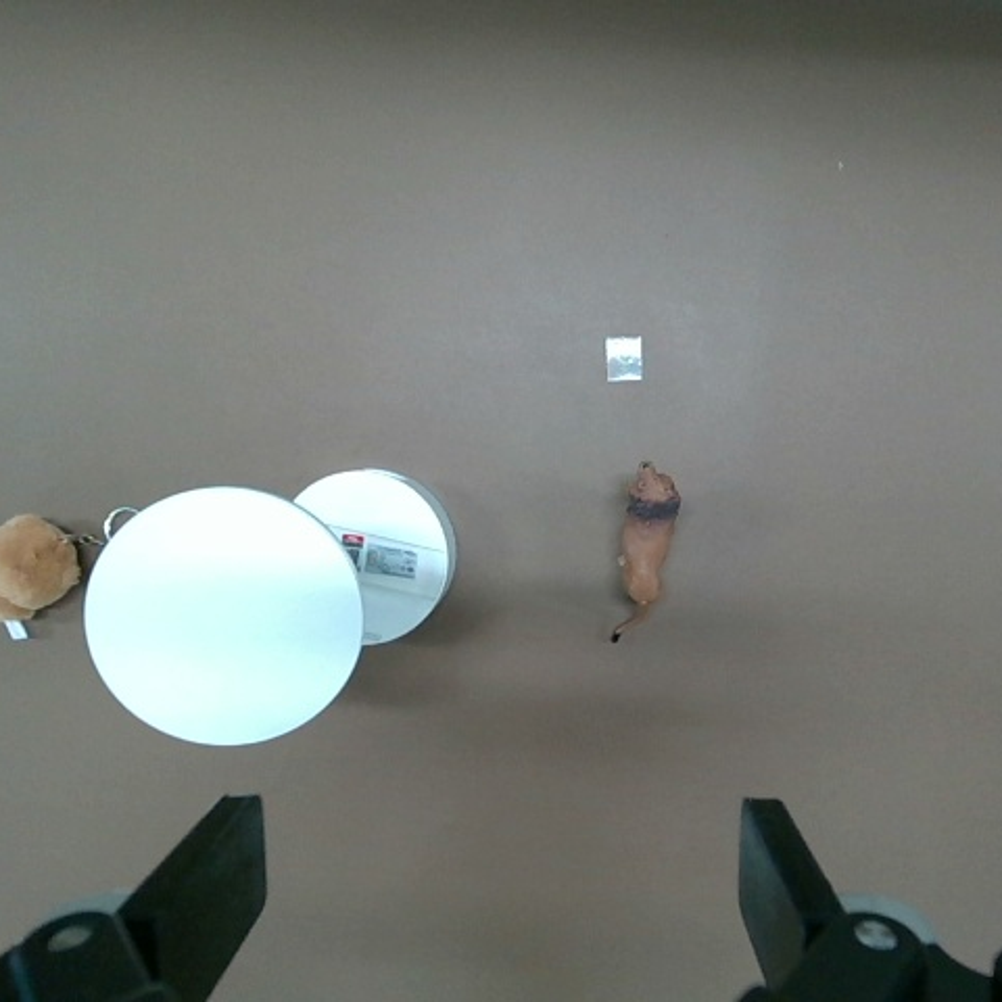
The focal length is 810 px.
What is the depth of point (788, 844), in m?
0.129
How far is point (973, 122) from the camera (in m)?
0.538
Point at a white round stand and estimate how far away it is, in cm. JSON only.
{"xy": [222, 595], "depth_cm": 35.4}
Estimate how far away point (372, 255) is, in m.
0.552
